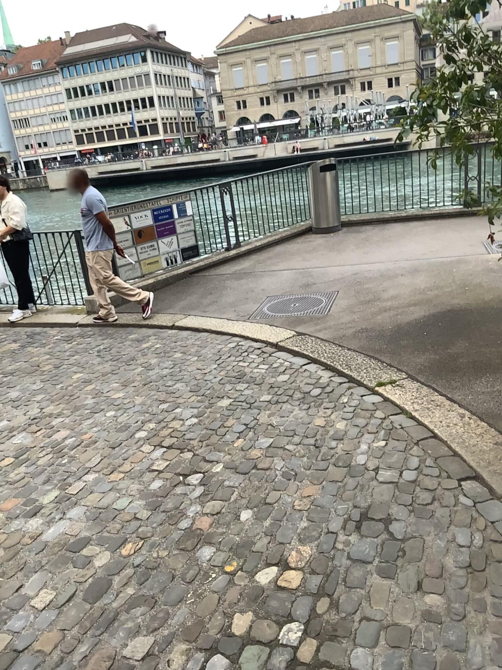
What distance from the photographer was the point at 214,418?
368 cm

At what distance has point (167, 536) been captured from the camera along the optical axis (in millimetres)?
2514

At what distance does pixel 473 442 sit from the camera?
9.72ft

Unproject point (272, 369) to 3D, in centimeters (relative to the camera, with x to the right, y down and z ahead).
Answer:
(18, 33, 450)

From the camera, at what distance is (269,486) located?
2809 mm

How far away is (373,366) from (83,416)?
7.05 feet

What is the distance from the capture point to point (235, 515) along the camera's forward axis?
2602 mm

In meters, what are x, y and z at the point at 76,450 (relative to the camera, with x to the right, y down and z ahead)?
(-1.08, 0.76, 3.45)

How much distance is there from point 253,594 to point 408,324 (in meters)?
3.16

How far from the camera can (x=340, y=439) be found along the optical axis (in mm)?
3191

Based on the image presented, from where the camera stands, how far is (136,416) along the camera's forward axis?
12.6 ft

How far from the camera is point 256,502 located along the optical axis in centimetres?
269

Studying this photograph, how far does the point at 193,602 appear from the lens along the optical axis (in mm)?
2109

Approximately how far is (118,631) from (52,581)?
1.50ft

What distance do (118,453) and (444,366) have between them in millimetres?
2294

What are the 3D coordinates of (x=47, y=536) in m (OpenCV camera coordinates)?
(-0.95, 0.98, 2.62)
